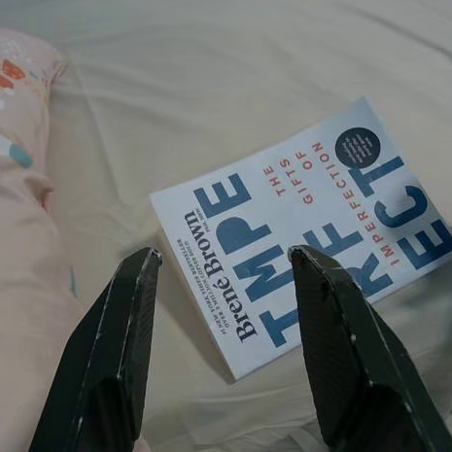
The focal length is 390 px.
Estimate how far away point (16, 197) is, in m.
0.295
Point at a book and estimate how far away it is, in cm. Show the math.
Position in the image: (333, 190)
Edge pixels: (190, 289), (410, 172)
Size in pixels = sqrt((410 - 190)**2 + (289 - 172)**2) = 249 px
Physical size ~ 20.3 cm
Distance = focal length * physical size / size in pixels = 390 * 20.3 / 249 = 31.8 cm
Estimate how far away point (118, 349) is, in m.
0.071
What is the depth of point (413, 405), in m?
0.062
